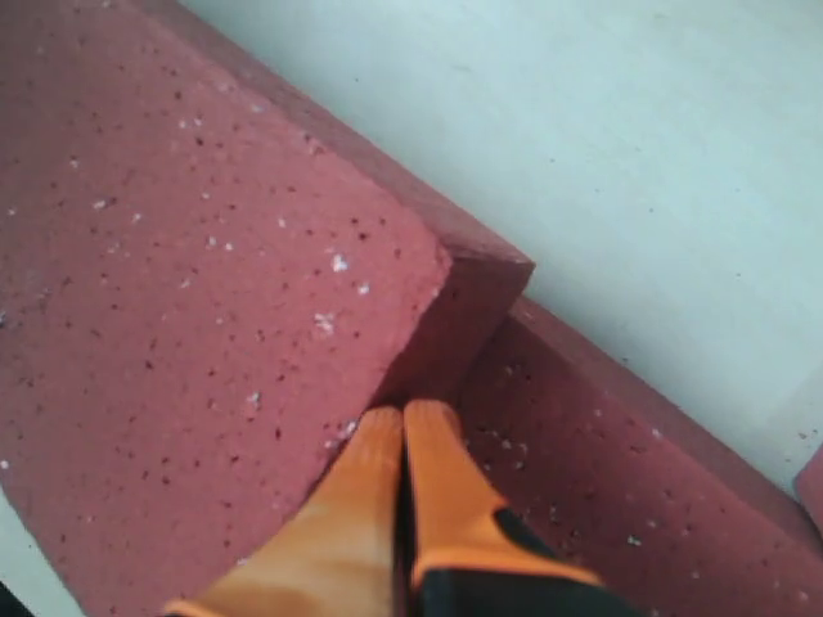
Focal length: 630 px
- What two moves in the plane at right angles to the fingers would put the TCP in line with the brick at (226,275)?
- 3.5 cm left, 3.0 cm up
- How far ahead of your fingertips is the brick at (226,275), counting only the way the gripper faces?
- 1.5 cm
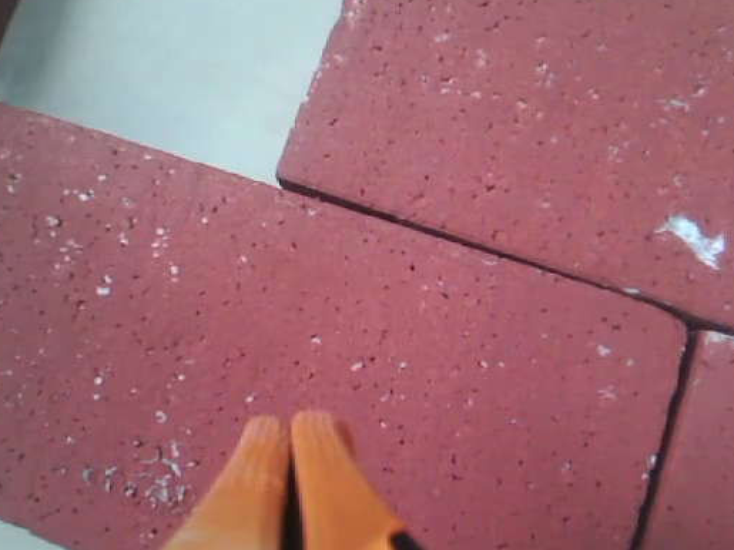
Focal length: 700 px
- How far ahead of your fingertips is the brick at (89,299), counting only the way the gripper faces?
- 9.6 cm
